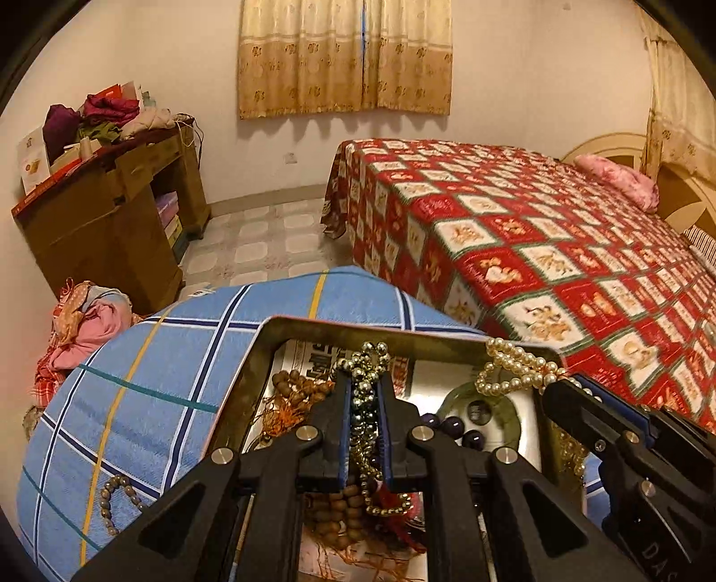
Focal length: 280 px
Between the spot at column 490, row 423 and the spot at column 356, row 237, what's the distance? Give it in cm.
90.0 cm.

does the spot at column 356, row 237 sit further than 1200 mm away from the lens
No.

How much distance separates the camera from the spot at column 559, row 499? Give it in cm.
4.2 cm.

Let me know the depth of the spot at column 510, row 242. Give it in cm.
36.3 cm.

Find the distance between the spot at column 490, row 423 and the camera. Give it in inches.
6.3 in.

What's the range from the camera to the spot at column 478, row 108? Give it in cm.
165.0 cm.

